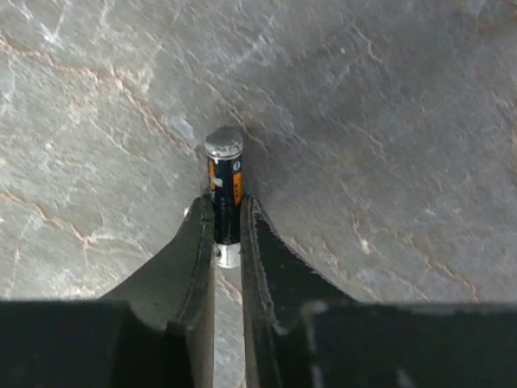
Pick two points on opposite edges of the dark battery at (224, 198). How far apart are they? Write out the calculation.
True span ≈ 3.2 cm
Edges: (224, 128), (224, 244)
Span in pixels = 244 − 128 = 116 px
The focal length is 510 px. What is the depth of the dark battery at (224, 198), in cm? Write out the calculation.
Distance from the camera = focal length × true span ÷ span in pixels = 510 × 3.2 ÷ 116 = 14.1 cm
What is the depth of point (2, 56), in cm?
13.1
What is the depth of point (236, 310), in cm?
17.9
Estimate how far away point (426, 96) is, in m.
0.137
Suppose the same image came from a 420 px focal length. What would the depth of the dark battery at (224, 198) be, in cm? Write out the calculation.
Distance from the camera = focal length × true span ÷ span in pixels = 420 × 3.2 ÷ 116 = 11.6 cm
